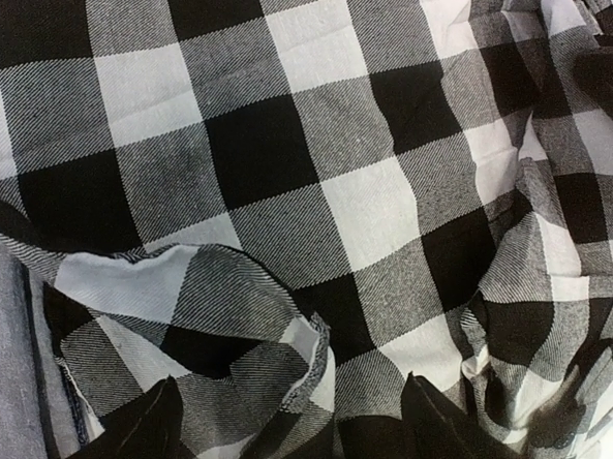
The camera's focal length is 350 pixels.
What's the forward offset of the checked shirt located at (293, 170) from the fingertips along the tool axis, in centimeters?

about 7.6 cm

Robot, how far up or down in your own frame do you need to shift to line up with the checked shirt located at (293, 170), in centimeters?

4.5 cm up

